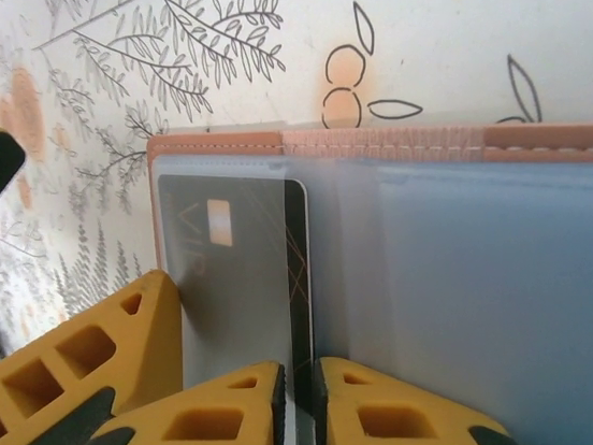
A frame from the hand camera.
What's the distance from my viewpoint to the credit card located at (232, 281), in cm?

10.6

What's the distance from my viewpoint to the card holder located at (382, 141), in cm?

7.4

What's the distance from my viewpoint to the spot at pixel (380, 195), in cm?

7.5

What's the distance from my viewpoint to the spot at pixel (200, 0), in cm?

10.3

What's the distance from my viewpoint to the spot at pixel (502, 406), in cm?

6.8

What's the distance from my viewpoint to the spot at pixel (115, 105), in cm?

14.5

